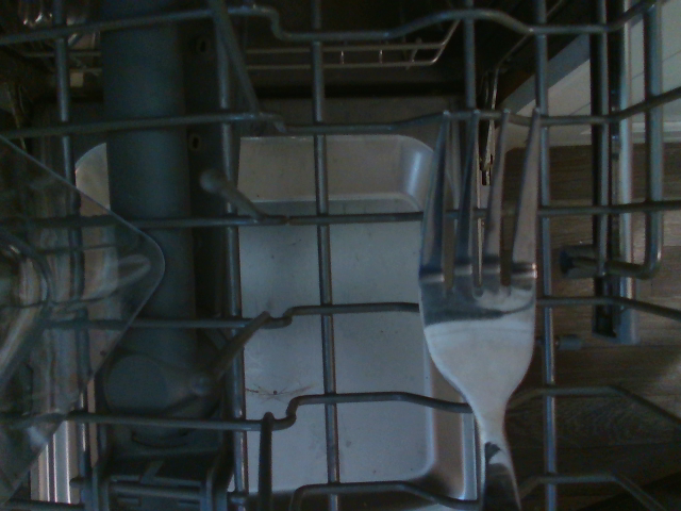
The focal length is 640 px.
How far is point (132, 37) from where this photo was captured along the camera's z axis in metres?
0.215

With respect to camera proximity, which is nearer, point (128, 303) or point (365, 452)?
point (128, 303)

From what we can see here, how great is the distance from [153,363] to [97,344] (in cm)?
1.9

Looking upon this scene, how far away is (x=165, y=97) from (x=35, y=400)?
107 millimetres

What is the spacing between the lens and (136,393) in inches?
8.75

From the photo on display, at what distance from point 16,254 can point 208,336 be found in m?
0.068

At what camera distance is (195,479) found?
0.707ft

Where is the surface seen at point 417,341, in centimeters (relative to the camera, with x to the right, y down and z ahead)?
(7.6, 9.2, 64.4)

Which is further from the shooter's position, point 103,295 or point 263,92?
point 263,92

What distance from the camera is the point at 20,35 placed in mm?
220

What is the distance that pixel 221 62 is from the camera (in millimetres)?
203

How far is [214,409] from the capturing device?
9.06 inches

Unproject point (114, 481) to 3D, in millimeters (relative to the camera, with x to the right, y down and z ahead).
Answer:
(-77, 79, 222)

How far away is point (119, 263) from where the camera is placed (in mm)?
213

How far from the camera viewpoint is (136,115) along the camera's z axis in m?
0.217

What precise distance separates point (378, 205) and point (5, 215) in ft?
1.445

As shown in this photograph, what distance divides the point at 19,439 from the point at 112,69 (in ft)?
0.404

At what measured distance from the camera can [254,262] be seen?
2.018ft

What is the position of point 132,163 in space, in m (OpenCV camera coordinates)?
(-0.070, -0.029, 0.218)

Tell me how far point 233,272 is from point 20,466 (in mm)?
90

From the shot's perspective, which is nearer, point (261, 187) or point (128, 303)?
point (128, 303)
